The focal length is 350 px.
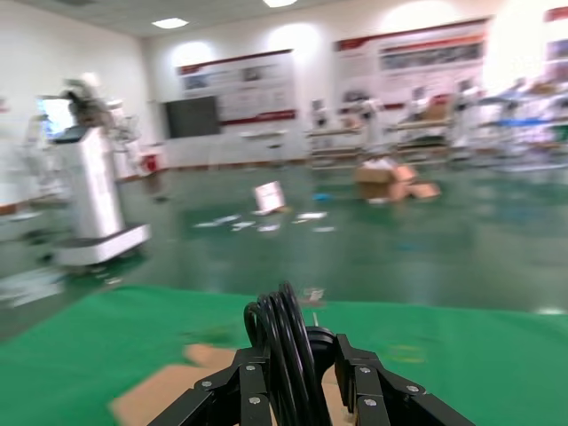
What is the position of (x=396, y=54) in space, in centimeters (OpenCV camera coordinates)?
(202.0, -294.3, 632.3)

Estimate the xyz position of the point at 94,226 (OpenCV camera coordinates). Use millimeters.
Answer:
(-1549, 93, 2797)

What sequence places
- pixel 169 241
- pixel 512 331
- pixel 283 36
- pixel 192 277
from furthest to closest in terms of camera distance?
1. pixel 283 36
2. pixel 169 241
3. pixel 192 277
4. pixel 512 331

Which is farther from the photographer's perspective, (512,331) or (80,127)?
(80,127)

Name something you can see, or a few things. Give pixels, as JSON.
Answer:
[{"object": "power cord", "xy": [281, 342]}]

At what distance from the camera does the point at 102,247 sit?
2.704 m

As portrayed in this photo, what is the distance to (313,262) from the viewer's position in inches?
107.90

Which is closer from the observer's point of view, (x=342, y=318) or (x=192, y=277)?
(x=342, y=318)

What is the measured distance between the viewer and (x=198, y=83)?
728.9 cm

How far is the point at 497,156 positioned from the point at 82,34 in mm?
7848

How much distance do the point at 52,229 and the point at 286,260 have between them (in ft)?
10.732

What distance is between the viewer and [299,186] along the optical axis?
556.2 centimetres

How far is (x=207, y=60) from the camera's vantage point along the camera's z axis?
281.86 inches

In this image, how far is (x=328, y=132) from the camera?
6327 mm

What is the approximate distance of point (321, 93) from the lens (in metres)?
6.808

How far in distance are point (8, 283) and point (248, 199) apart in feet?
9.625

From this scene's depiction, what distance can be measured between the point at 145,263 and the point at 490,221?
3.216 metres

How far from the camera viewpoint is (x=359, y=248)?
2.933 metres
